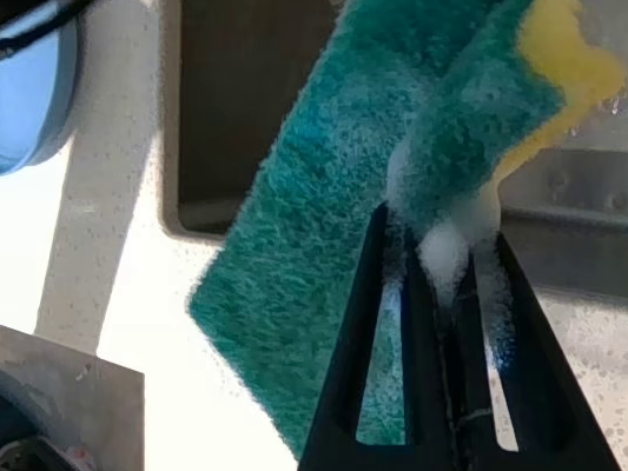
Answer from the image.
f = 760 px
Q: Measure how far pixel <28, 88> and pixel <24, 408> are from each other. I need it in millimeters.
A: 1886 mm
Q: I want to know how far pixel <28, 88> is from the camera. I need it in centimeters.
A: 58.6 cm
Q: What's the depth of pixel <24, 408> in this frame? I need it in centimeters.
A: 225.7 cm
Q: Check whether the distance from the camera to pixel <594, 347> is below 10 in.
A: nope
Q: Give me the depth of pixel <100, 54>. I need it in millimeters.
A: 537 mm
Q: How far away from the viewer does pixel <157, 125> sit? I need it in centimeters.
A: 50.2 cm
